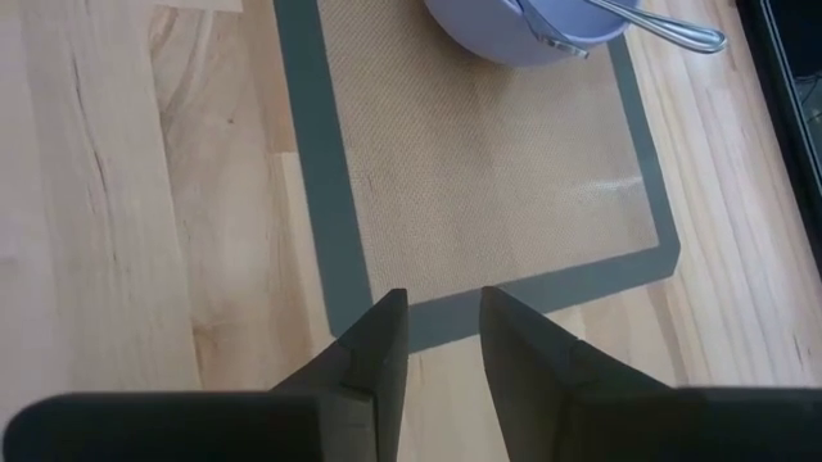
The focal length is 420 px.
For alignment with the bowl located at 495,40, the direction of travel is right.
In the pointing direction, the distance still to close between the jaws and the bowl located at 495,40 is 15.2 cm.
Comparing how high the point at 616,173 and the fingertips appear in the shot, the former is higher.
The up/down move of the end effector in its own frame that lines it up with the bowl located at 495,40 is 7.5 cm up.
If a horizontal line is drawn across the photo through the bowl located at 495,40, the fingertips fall below it.
